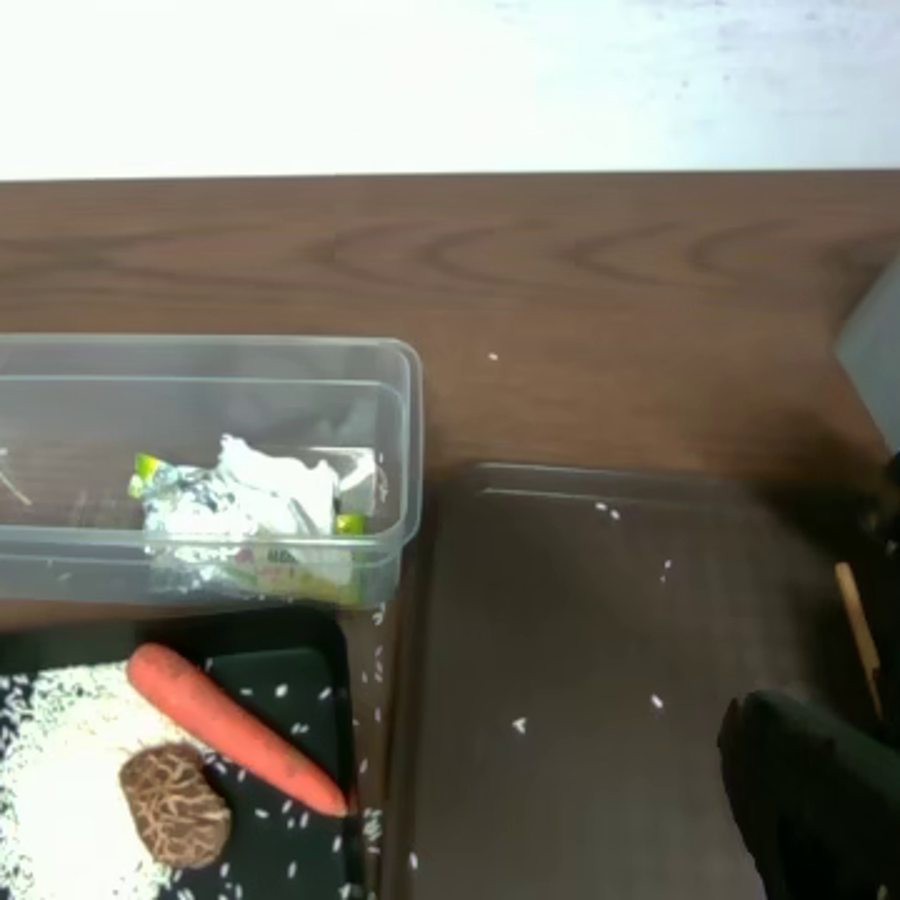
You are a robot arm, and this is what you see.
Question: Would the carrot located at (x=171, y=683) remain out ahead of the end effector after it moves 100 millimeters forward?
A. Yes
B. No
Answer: A

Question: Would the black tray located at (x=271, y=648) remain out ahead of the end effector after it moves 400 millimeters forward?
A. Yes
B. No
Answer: B

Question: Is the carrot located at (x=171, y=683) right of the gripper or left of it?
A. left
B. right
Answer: A

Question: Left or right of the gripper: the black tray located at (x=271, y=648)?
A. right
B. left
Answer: B

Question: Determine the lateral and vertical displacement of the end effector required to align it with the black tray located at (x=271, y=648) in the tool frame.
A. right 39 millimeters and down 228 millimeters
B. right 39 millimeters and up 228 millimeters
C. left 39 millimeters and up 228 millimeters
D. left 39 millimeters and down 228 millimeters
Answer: D

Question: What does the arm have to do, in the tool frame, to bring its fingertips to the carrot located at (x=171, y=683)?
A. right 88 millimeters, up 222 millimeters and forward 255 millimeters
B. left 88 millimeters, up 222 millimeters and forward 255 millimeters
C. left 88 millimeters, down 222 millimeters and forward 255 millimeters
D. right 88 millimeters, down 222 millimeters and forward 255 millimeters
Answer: C

